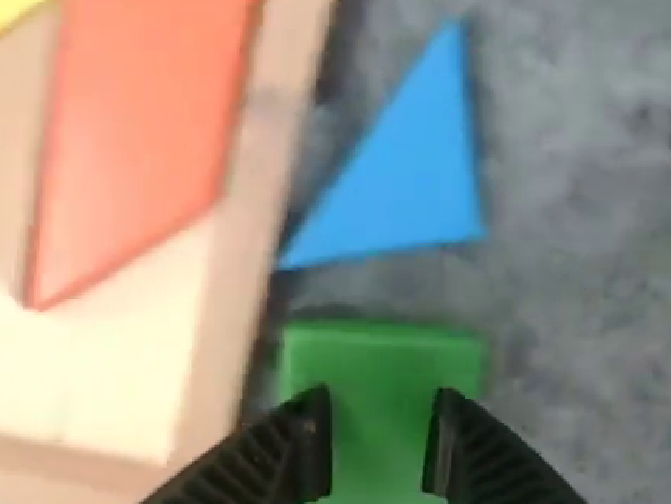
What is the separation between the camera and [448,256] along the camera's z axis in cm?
12.1

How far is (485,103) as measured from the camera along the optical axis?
0.11 m

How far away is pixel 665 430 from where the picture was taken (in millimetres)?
129

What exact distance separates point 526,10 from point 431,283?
46mm

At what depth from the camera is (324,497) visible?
113mm

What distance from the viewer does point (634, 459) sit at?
130mm

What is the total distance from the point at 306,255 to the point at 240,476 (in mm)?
36

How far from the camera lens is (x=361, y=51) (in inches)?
4.42

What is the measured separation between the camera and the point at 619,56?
0.368 feet

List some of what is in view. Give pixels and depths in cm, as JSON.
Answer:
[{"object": "blue triangle", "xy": [405, 176], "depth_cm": 11.0}]

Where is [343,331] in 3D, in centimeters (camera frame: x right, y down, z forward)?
(0.1, 1.3, 11.7)

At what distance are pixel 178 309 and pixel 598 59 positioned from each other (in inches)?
3.11

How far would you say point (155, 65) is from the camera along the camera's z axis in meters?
0.10

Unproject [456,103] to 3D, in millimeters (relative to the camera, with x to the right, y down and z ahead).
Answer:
(18, -22, 107)

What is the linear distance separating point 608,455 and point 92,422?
95 millimetres
